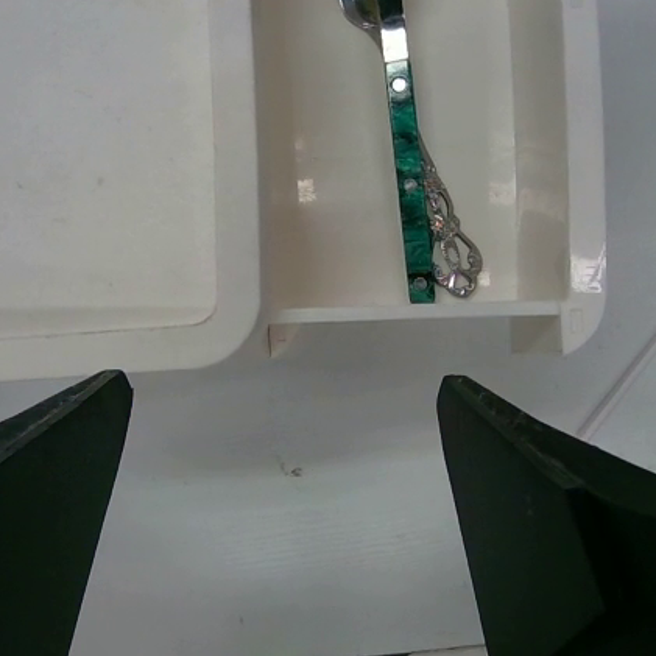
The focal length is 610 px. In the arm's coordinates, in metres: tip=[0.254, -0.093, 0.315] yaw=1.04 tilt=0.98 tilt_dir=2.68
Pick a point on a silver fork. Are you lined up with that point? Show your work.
Silver fork: at (462, 267)
Spot straight below the gripper: (339, 378)
Offset right in the image ≈ 0.064 m
Offset up in the image ≈ 0.053 m
Image right, in the arm's axes = (cos(yaw), sin(yaw)) = (cos(1.04), sin(1.04)) = (0.506, 0.862)
Image up, in the arm's axes = (-sin(yaw), cos(yaw)) = (-0.862, 0.506)
Move = offset right · image right + offset up · image up = 0.064 · (0.506, 0.862) + 0.053 · (-0.862, 0.506) = (-0.013, 0.082) m
Target = tip + move = (0.254, -0.093) + (-0.013, 0.082) = (0.241, -0.011) m
Distance to move = √((-0.013)² + 0.082²) = 0.083 m
Lined up (within 0.02 m)? 0.083 ≥ 0.02, so no
